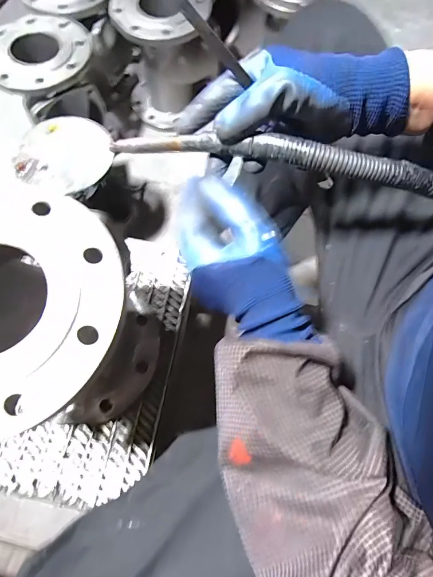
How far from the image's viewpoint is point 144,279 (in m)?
0.54

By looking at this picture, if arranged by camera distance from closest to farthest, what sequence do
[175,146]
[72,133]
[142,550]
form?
[142,550], [175,146], [72,133]

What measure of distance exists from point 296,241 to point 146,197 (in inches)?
15.40

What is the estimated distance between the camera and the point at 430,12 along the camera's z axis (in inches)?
46.37

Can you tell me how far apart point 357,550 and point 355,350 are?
0.17 metres

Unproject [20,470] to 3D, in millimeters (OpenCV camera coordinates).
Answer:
(-257, 239, 434)

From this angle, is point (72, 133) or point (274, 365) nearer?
point (274, 365)

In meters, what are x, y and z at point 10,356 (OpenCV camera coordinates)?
(-0.156, 0.052, 0.250)

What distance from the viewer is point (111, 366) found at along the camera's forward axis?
1.514 ft

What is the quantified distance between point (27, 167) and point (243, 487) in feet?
1.90

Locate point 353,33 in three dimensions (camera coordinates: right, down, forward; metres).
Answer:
(0.167, -0.312, 0.405)

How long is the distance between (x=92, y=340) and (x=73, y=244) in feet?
0.28

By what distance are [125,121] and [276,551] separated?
3.225 feet

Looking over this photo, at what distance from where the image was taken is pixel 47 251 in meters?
0.28

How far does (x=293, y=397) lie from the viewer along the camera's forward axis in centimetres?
24.1

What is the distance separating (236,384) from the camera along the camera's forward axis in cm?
24.1

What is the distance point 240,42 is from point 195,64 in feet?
1.15

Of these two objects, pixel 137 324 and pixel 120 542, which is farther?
pixel 137 324

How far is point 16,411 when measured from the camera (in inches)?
9.43

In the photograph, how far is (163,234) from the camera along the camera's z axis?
77.7 cm

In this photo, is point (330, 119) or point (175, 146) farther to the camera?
point (175, 146)

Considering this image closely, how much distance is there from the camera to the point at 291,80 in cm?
24.4

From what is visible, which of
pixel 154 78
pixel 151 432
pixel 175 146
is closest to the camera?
pixel 175 146
